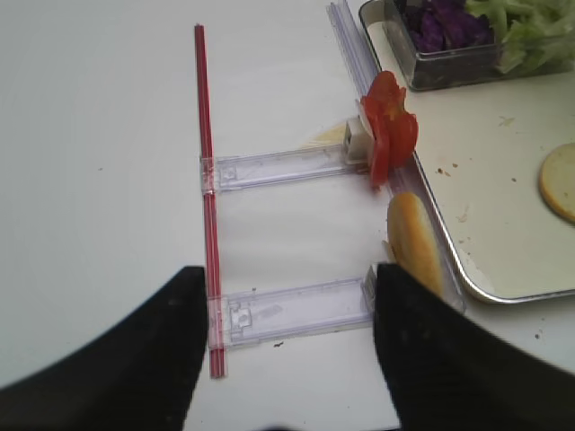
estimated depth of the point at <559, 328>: 32 cm.
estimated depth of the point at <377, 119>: 37 cm.
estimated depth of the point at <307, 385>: 31 cm.
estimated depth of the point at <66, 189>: 41 cm.
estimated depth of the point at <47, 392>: 6 cm.
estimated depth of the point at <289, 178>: 40 cm.
